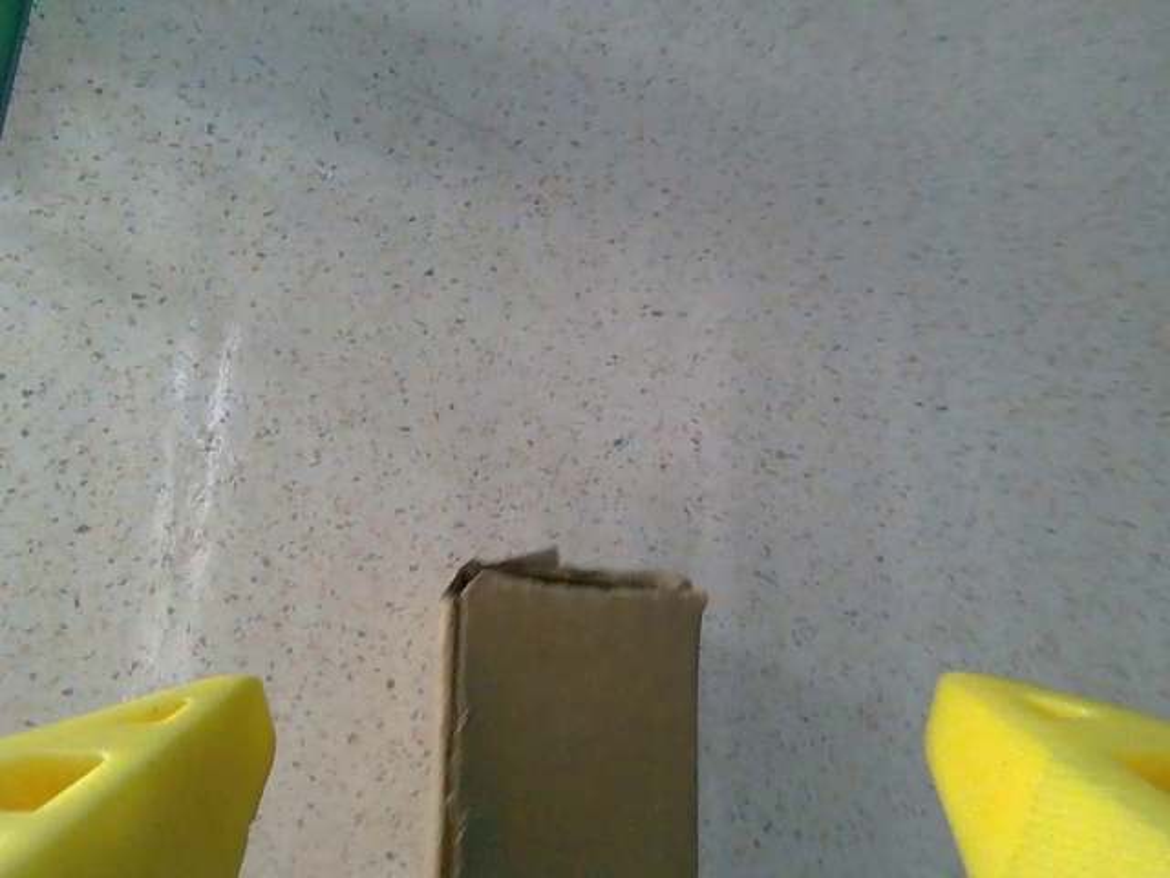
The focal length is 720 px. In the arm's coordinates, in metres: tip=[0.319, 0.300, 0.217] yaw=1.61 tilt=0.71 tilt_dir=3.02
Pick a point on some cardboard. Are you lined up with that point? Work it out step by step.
Cardboard: pixel (571, 666)
Spot straight below the gripper: (564, 682)
Gap right in the image ≈ 0.001 m
Gap up in the image ≈ 0.003 m
Image right, in the arm's axes = (cos(yaw), sin(yaw)) = (cos(1.61), sin(1.61)) = (-0.039, 0.999)
Image up, in the arm's axes = (-sin(yaw), cos(yaw)) = (-0.999, -0.039)
Move = gap right × image right + gap up × image up = 0.001 × (-0.039, 0.999) + 0.003 × (-0.999, -0.039) = (-0.003, 0.001) m
Target = tip + move = (0.319, 0.300) + (-0.003, 0.001) = (0.316, 0.301) m
Distance to move = √((-0.003)² + 0.001²) = 0.003 m
Lined up (within 0.02 m)? 0.003 < 0.02, so yes
